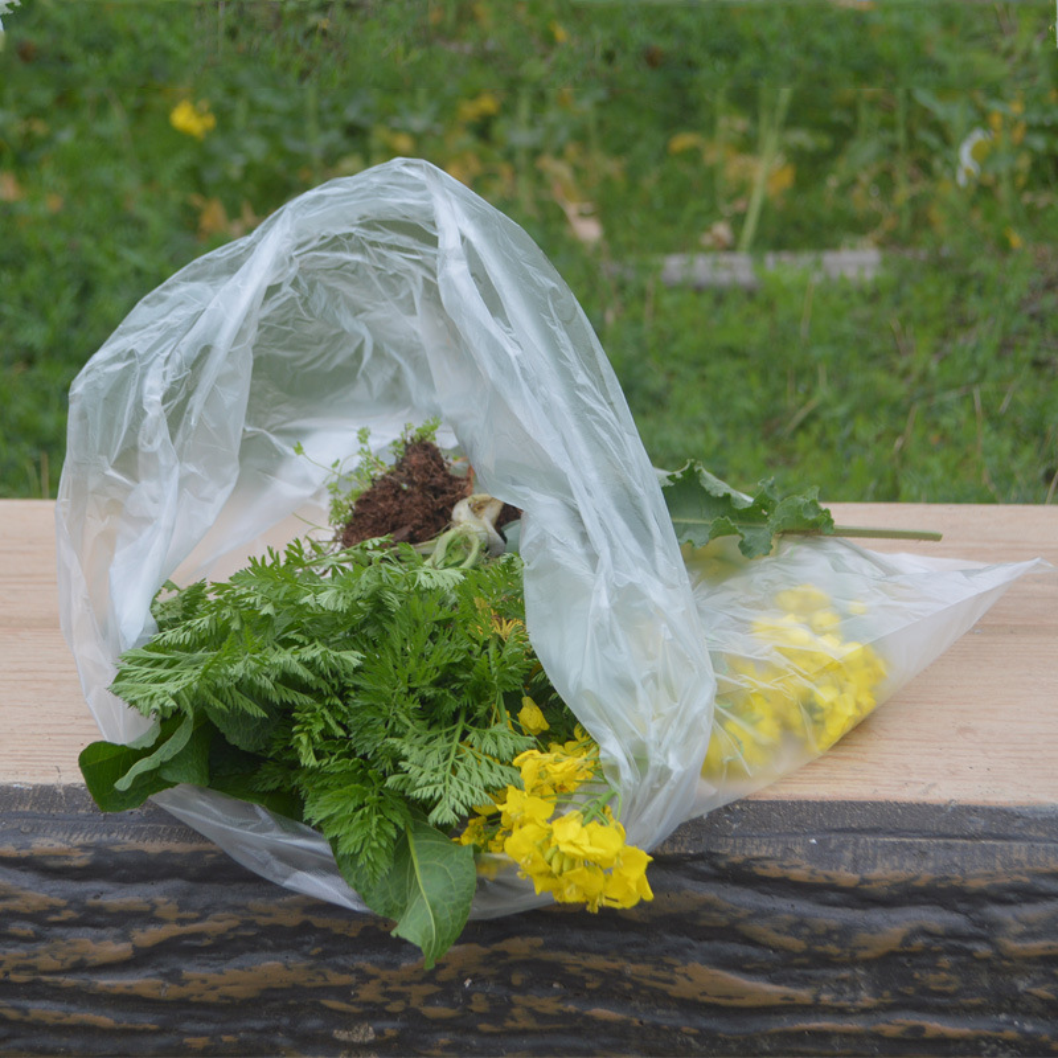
[INFO] the crumpled plastic film @ (x=532, y=443) real width: 8.7 in
[INFO] est. distance the clump of soil @ (x=411, y=500) to the yellow rapeseed blossom @ (x=792, y=688): 6.3 in
